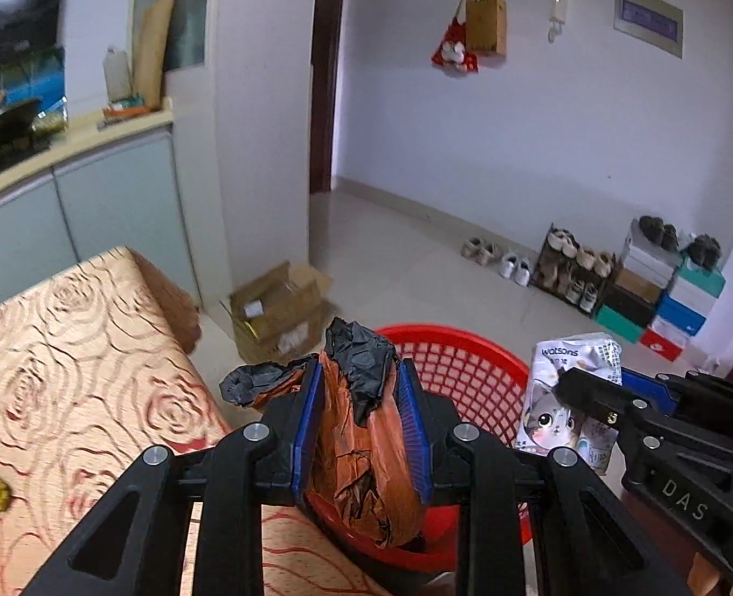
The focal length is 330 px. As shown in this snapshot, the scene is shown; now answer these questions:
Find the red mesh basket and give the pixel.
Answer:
(465, 368)

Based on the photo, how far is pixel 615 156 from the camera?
1174mm

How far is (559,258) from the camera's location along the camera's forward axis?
143.1 cm

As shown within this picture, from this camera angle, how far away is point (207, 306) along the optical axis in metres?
1.16

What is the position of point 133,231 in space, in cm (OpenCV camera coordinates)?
(-70.3, -19.9, 81.4)

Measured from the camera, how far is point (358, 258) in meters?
1.63

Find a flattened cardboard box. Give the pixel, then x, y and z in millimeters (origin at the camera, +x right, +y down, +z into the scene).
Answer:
[276, 309], at (-267, 34, 961)

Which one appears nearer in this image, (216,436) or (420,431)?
(420,431)

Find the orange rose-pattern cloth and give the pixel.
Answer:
(61, 363)

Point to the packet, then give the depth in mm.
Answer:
(560, 410), 141 mm

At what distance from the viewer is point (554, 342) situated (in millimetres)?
152

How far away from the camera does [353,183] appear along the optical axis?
2.27 meters

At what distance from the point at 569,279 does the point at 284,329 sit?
1333mm

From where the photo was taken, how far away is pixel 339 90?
6.351ft

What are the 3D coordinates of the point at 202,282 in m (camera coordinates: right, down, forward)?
(-0.582, -0.053, 1.085)

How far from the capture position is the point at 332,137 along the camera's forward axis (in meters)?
2.11

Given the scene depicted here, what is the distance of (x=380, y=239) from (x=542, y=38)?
4.680ft

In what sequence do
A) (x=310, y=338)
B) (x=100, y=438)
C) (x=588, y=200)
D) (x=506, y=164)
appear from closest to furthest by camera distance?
(x=100, y=438)
(x=310, y=338)
(x=588, y=200)
(x=506, y=164)

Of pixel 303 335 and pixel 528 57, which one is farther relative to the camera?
pixel 528 57

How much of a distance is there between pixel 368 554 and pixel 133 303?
0.29 metres

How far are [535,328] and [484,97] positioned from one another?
3.946ft
